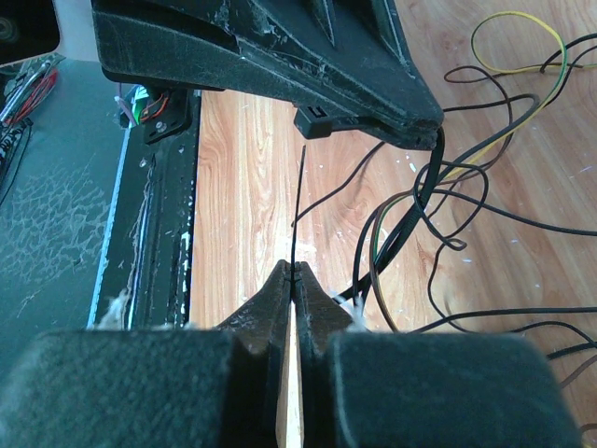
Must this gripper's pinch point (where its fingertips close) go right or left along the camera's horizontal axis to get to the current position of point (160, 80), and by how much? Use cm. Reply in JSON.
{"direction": "left", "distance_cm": 4.4}

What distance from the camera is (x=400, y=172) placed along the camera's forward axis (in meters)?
0.280

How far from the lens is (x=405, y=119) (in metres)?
0.099

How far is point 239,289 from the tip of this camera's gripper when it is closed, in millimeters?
164

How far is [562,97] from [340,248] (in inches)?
7.32

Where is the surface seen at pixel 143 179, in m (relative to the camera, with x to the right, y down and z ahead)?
(-0.184, -0.050, 0.436)

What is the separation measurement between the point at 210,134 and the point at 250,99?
0.198 feet

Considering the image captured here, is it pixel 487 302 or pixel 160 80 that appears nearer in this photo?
pixel 160 80

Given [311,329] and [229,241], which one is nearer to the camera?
[311,329]

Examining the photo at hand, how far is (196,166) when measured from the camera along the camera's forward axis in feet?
1.311

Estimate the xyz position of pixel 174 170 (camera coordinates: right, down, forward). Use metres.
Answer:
(-0.139, -0.059, 0.415)

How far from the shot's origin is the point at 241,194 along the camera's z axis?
0.348 meters

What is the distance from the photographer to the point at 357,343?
33 millimetres

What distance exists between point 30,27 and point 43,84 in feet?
2.546

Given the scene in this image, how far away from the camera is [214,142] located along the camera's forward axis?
15.82 inches

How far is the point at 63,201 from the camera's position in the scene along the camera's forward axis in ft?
1.645

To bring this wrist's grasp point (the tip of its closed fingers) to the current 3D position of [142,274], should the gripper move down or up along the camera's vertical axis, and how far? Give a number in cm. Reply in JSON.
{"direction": "down", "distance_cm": 3.5}

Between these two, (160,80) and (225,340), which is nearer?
(225,340)

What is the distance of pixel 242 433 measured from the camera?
0.042 metres

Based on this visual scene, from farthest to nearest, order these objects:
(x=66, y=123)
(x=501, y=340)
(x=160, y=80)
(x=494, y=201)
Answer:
(x=66, y=123) > (x=494, y=201) > (x=160, y=80) > (x=501, y=340)

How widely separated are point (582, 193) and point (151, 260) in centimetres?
36.0

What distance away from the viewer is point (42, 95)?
0.725 meters

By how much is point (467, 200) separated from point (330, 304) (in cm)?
18.7

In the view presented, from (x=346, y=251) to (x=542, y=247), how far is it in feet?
0.406

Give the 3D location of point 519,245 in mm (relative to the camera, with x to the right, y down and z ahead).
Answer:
(137, 15, 221)

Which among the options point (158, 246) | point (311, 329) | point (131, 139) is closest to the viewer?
point (311, 329)

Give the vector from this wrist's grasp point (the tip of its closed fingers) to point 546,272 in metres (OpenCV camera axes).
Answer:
(0.152, 0.010, 0.060)
